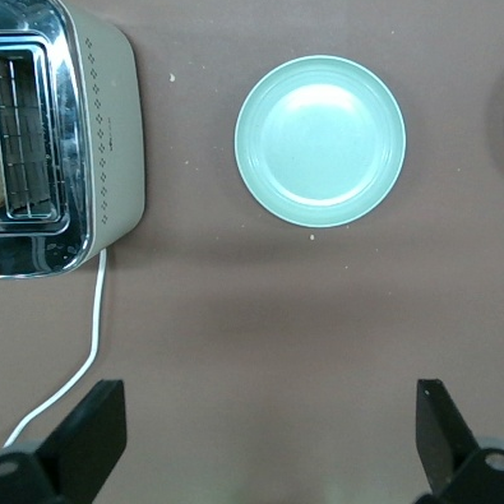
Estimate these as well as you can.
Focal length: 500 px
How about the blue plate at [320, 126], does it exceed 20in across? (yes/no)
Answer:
no
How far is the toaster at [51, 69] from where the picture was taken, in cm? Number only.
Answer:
39.9
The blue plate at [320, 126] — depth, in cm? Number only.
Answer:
58.5
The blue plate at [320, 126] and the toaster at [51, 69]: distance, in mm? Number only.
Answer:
293
